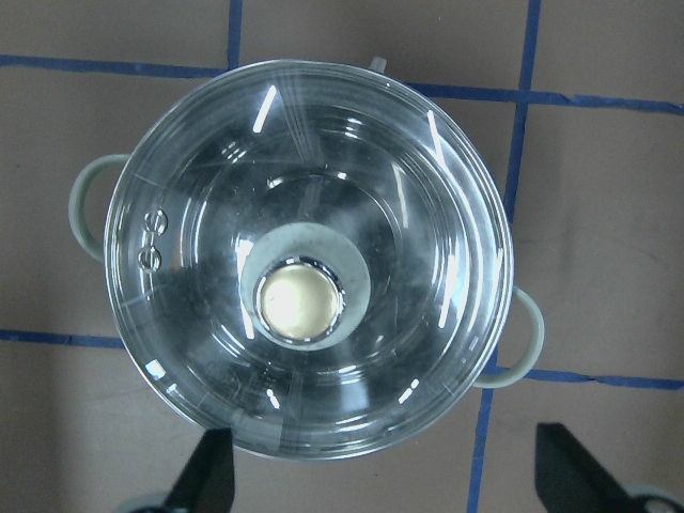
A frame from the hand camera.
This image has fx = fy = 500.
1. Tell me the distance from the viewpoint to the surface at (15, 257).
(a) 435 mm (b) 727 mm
(a)
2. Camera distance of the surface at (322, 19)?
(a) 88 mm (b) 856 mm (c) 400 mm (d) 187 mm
(c)
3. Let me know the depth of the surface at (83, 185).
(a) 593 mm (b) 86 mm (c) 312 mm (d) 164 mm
(c)
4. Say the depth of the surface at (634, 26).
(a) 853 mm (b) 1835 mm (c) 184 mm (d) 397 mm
(d)
